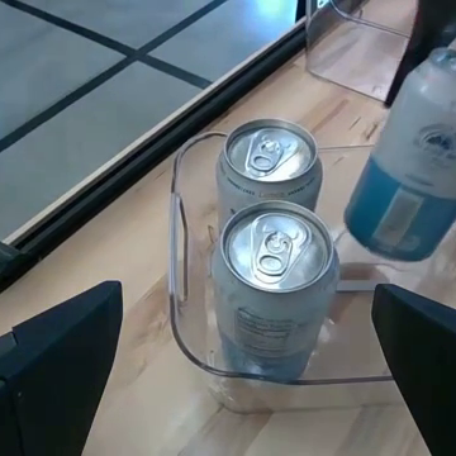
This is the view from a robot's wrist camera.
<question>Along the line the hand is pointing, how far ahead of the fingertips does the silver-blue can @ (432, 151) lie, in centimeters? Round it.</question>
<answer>10cm</answer>
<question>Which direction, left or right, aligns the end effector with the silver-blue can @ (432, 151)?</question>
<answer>Right</answer>
